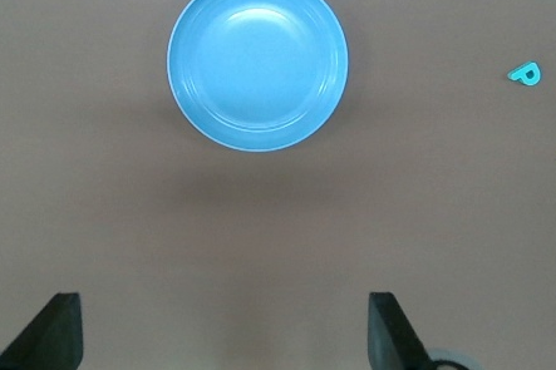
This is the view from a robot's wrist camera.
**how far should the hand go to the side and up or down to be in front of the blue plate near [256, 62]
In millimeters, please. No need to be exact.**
9 mm to the right; 93 mm up

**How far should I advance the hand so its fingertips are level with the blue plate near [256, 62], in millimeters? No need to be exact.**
About 396 mm

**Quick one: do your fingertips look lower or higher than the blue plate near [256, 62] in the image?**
Lower

